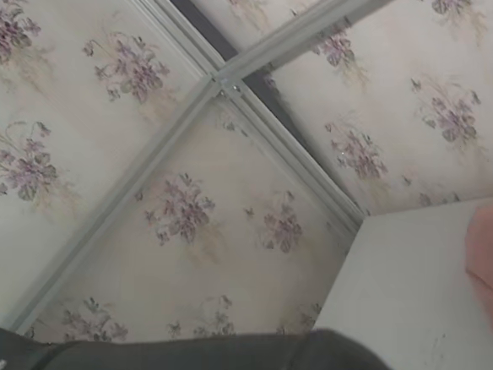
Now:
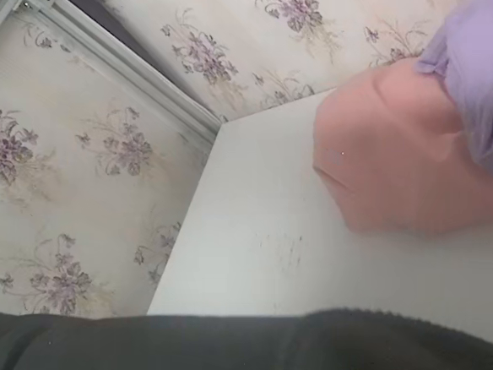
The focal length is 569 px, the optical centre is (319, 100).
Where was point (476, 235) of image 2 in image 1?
out of view
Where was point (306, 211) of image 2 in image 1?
[450, 311]
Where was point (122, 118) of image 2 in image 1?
[281, 199]
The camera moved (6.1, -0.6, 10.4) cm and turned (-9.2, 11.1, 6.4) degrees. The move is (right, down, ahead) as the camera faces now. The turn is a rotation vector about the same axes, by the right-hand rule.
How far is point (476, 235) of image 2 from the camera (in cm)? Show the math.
In image 1: out of view, so can't triangulate
Depth ~ 53.6 cm
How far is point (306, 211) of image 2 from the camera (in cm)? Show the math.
In image 1: (450, 311)
Lens distortion: small, but non-square pixels can throw off triangulation
Depth ~ 72.2 cm
